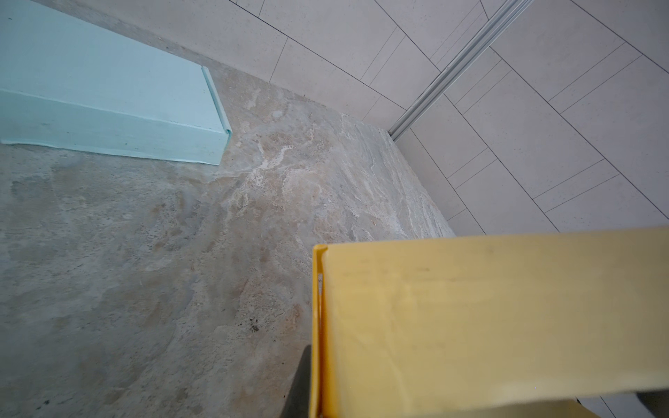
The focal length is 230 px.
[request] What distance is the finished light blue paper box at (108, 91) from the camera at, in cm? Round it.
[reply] 18cm
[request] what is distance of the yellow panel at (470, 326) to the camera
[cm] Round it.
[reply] 6cm
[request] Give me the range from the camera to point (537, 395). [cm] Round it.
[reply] 5cm
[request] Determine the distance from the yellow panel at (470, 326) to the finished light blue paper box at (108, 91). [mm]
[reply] 270mm
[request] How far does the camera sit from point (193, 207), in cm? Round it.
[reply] 22cm
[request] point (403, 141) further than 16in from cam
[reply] yes
